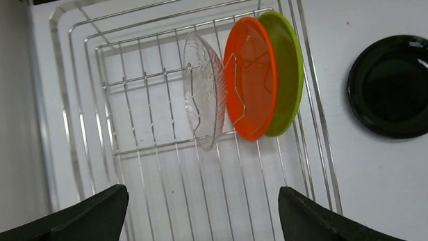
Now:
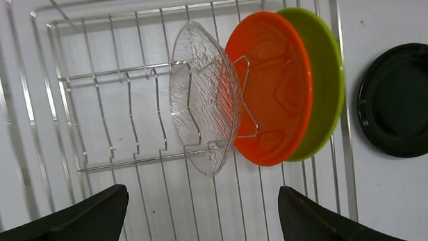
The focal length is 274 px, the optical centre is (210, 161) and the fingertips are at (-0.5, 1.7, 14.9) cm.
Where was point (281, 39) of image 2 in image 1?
[259, 38]
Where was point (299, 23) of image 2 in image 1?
[272, 25]
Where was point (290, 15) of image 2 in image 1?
[265, 19]
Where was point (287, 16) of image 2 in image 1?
[263, 20]
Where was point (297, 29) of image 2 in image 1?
[267, 29]
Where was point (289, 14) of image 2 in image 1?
[265, 18]
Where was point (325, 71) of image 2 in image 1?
[294, 62]
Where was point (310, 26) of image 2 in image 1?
[280, 27]
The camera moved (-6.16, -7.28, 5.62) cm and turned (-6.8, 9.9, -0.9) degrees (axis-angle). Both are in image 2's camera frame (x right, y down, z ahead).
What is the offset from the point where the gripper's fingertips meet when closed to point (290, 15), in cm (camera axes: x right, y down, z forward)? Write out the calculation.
Match in image 1: (265, 19)
Lens distortion: small
With the camera's turn undone = (265, 19) rotated by (6.8, -9.9, 0.9) degrees = (222, -21)
Disparity in x = 222 − 290 = -68 px
Pixels from centre = 222 − 210 = 12 px
Depth = (focal length × move right − pixels from centre × move ahead) ÷ disparity = (274 × (-6.16) − 12 × 5.62) ÷ (-68) = (-1687.84 − 67.44) ÷ (-68) = -1755.28 ÷ (-68) = 25.8 cm
Right of the camera = (x − centre x) × depth ÷ focal length = (290 − 210) × 25.8 ÷ 274 = 7.5 cm
Down from the camera = (y − centre y) × depth ÷ focal length = (15 − 161) × 25.8 ÷ 274 = -13.7 cm
Offset = (right, down, depth) − fingertips = (7.5, -13.7, 25.8) − (-0.5, 1.7, 14.9) = (8.0, -15.4, 10.9) cm
Would closing now pinch that exact spot? no
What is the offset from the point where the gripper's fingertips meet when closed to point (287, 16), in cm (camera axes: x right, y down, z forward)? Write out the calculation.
Match in image 1: (263, 20)
Lens distortion: small
With the camera's turn undone = (263, 20) rotated by (6.8, -9.9, 0.9) degrees = (220, -20)
Disparity in x = 220 − 287 = -67 px
Pixels from centre = 220 − 210 = 10 px
Depth = (focal length × move right − pixels from centre × move ahead) ÷ disparity = (274 × (-6.16) − 10 × 5.62) ÷ (-67) = (-1687.84 − 56.2) ÷ (-67) = -1744.04 ÷ (-67) = 26.0 cm
Right of the camera ≈ 7.4 cm
Down from the camera ≈ -13.9 cm
Offset = (right, down, depth) − fingertips = (7.4, -13.9, 26.0) − (-0.5, 1.7, 14.9) = (7.9, -15.6, 11.1) cm
Would closing now pinch that exact spot? no
